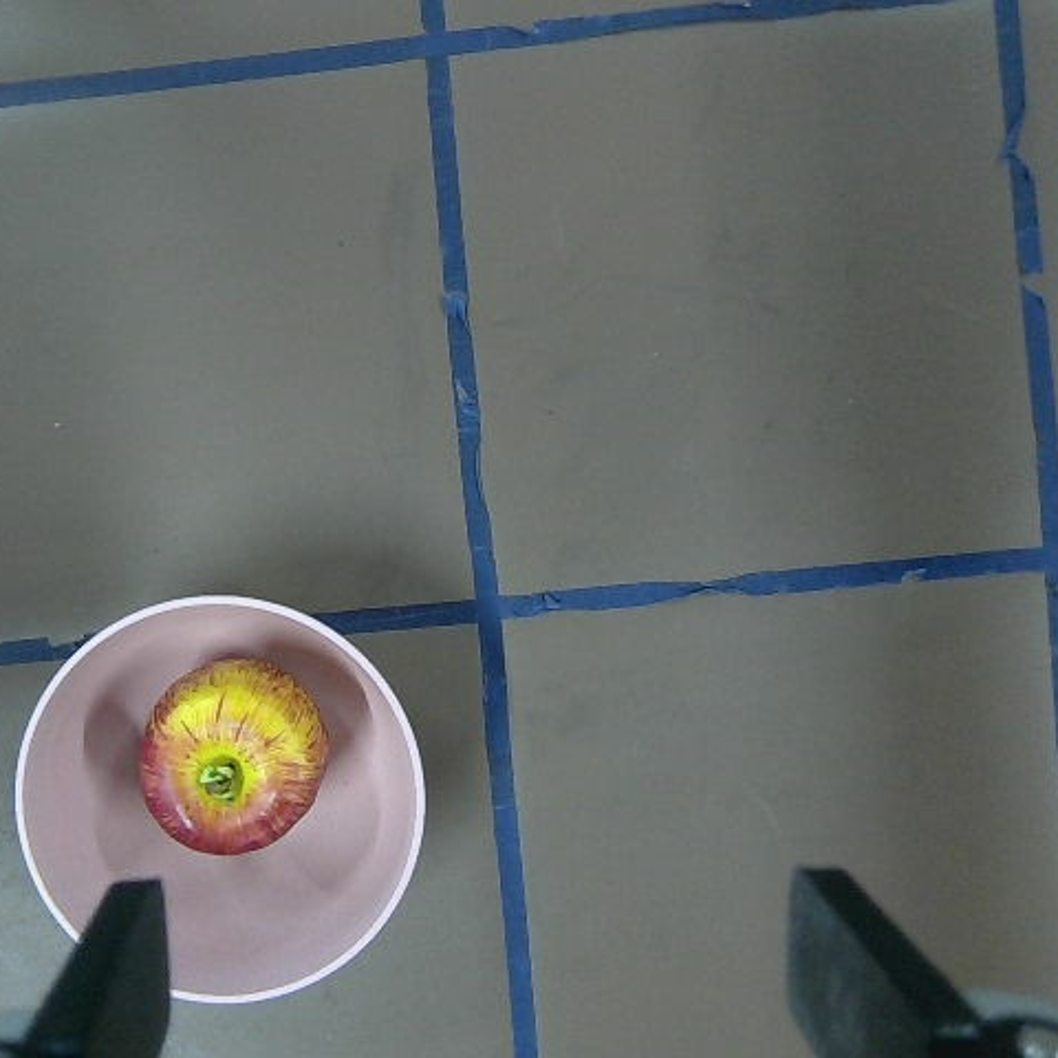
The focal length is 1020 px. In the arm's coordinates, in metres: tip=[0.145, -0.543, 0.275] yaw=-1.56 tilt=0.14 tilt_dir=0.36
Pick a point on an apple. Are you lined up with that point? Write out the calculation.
Apple: at (236, 743)
Where the gripper would land: (457, 687)
Gap right in the picture ≈ -0.081 m
Gap up in the picture ≈ -0.012 m
Picture right, in the arm's axes = (cos(yaw), sin(yaw)) = (cos(-1.56), sin(-1.56)) = (0.011, -1.000)
Picture up, in the arm's axes = (-sin(yaw), cos(yaw)) = (1.000, 0.011)
Move = gap right · picture right + gap up · picture up = -0.081 · (0.011, -1.000) + (-0.012) · (1.000, 0.011) = (-0.013, 0.081) m
Target = tip + move = (0.145, -0.543) + (-0.013, 0.081) = (0.132, -0.462) m
Distance to move = √((-0.013)² + 0.081²) = 0.082 m
Lined up (within 0.02 m)? 0.082 ≥ 0.02, so no
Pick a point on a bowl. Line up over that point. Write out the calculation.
Bowl: at (265, 920)
Where the gripper would land: (457, 687)
Gap right in the picture ≈ -0.079 m
Gap up in the picture ≈ -0.089 m
Picture right, in the arm's axes = (cos(yaw), sin(yaw)) = (cos(-1.56), sin(-1.56)) = (0.011, -1.000)
Picture up, in the arm's axes = (-sin(yaw), cos(yaw)) = (1.000, 0.011)
Move = gap right · picture right + gap up · picture up = -0.079 · (0.011, -1.000) + (-0.089) · (1.000, 0.011) = (-0.090, 0.078) m
Target = tip + move = (0.145, -0.543) + (-0.090, 0.078) = (0.055, -0.465) m
Distance to move = √((-0.090)² + 0.078²) = 0.119 m
Lined up to begin with (within 0.02 m)? 0.119 ≥ 0.02, so no
